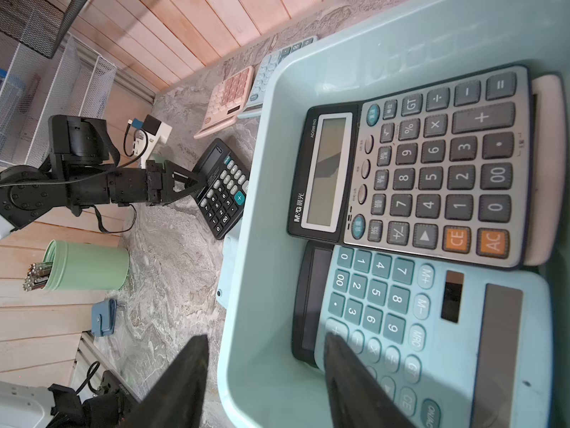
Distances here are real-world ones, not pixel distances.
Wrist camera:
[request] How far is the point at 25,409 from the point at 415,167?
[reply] Just about 58.0 centimetres.
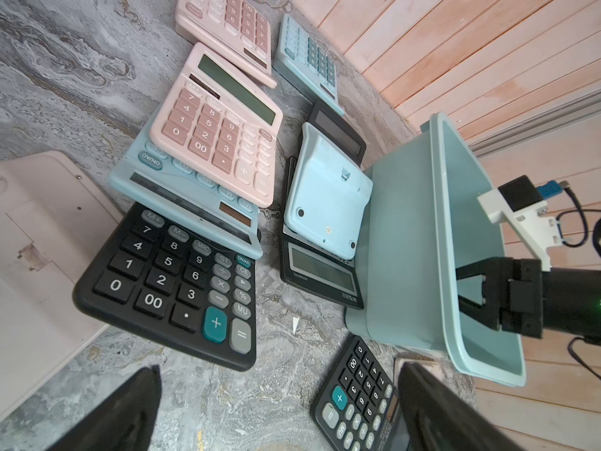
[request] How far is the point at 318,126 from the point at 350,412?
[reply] Just about 33.9 centimetres.
